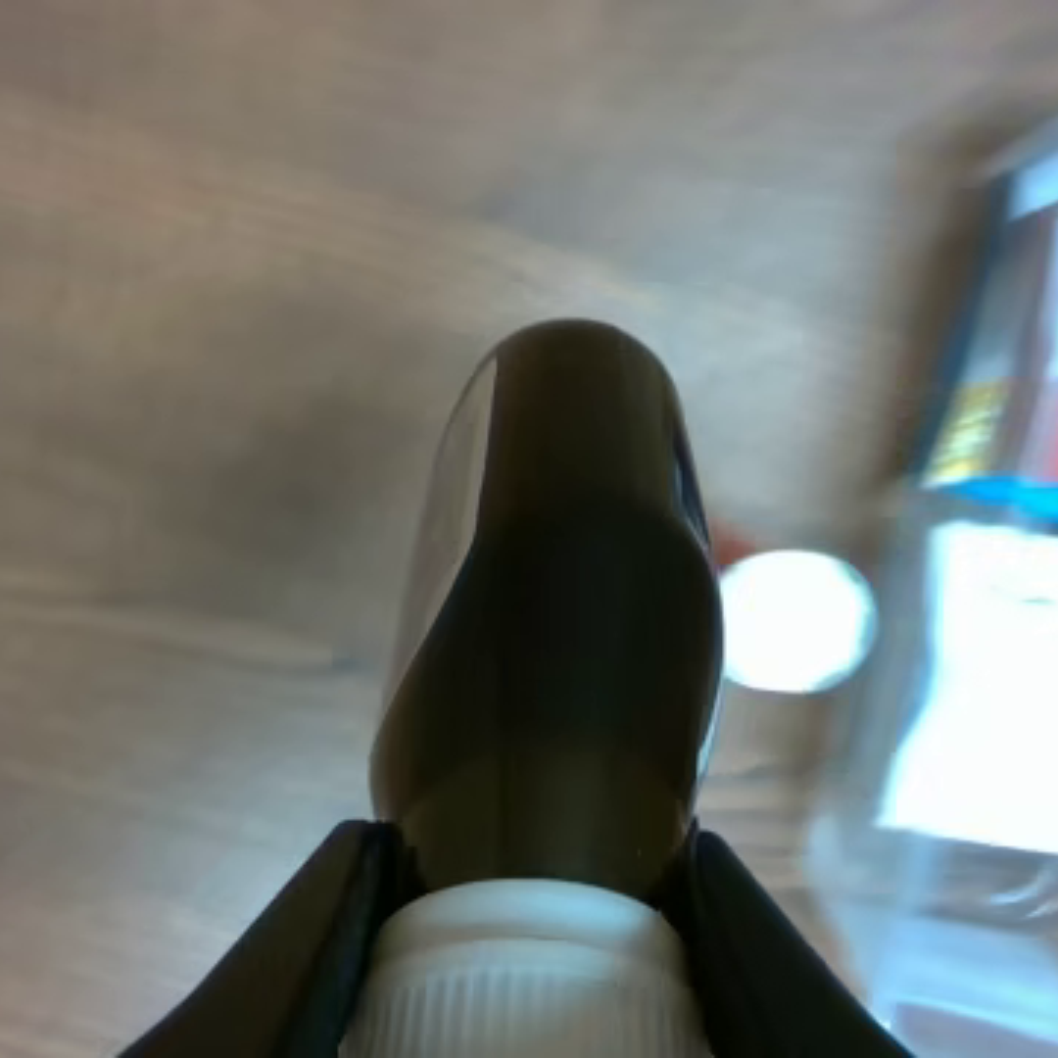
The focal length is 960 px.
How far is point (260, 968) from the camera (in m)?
0.064
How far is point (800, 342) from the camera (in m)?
0.346
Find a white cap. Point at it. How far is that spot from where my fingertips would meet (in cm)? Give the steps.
Where the fingertips would meet: at (512, 871), depth ≈ 9.5 cm
White cap: at (530, 965), depth ≈ 6.7 cm
Forward = object depth - fingertip depth = 6.7 - 9.5 = -2.8 cm
Right of the fingertips ≈ 0.2 cm
Down from the fingertips ≈ -0.3 cm
Distance = sqrt(forward^2 + right^2 + down^2) = sqrt((-2.8)^2 + 0.2^2 + (-0.3)^2) = 2.8 cm
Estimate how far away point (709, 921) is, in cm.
7.2
